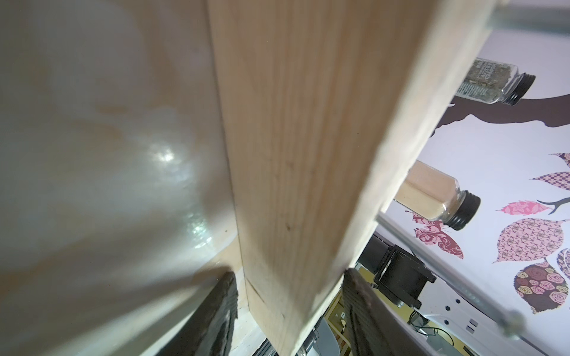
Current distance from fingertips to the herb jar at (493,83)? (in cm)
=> 42.1 centimetres
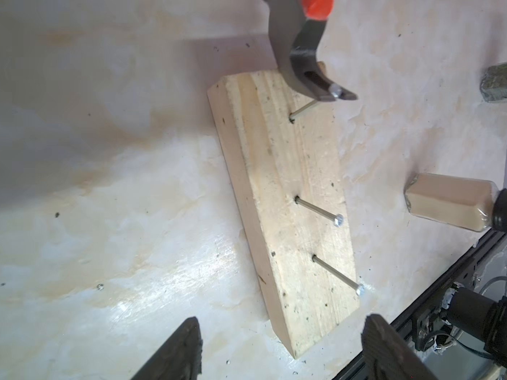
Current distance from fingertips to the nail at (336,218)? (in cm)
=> 9.8 centimetres
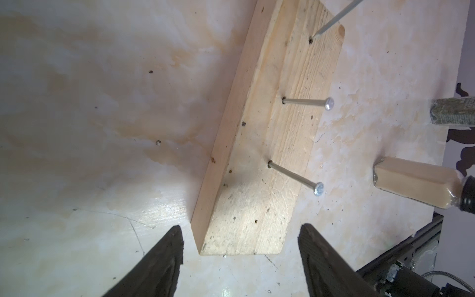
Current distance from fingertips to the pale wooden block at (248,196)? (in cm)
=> 3.5 centimetres
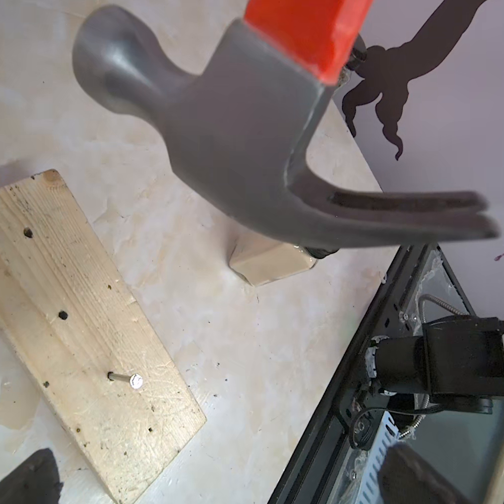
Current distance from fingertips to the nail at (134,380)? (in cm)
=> 13.9 centimetres
